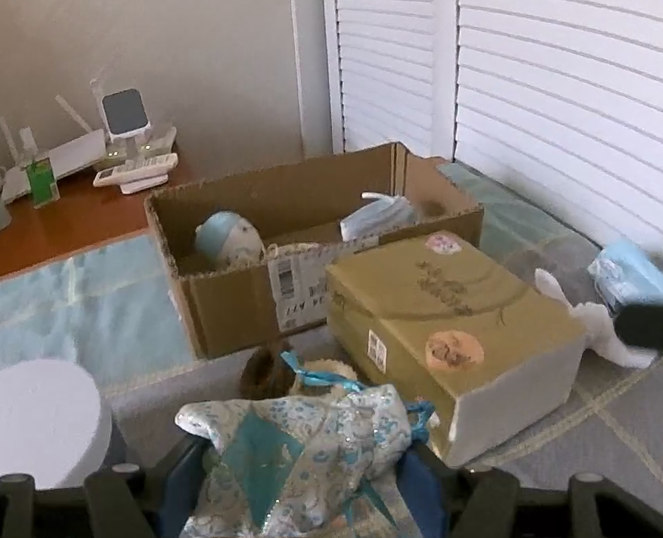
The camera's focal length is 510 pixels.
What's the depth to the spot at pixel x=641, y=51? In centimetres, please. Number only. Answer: 34.0
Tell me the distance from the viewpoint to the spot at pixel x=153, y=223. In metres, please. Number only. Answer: 0.349
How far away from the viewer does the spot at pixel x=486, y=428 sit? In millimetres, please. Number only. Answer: 239
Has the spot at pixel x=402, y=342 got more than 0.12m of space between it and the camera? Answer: yes
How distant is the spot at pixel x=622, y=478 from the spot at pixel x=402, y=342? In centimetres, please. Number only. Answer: 15.0
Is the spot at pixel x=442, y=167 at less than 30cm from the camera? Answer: no
